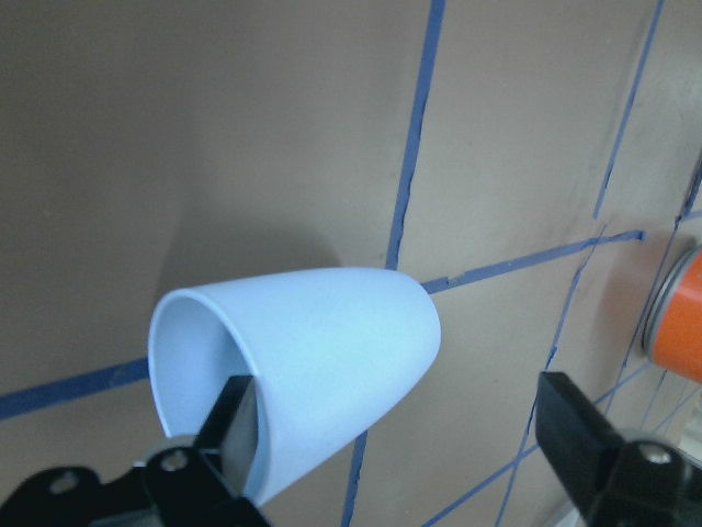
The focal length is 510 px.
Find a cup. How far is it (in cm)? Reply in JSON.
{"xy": [335, 345], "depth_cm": 17.1}
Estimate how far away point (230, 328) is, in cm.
15.2
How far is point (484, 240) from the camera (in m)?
0.314
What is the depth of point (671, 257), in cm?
54.5
